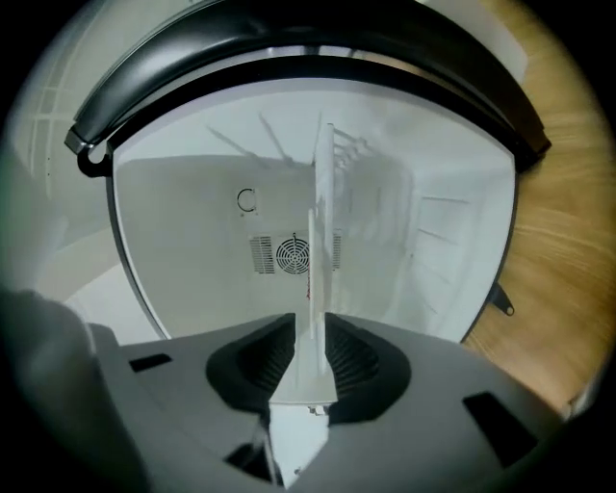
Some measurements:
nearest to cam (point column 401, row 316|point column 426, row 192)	point column 426, row 192
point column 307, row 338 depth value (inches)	11.5
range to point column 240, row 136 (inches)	4.0
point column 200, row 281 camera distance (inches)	7.6
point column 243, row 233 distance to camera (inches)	11.5
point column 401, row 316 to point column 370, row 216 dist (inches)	9.3
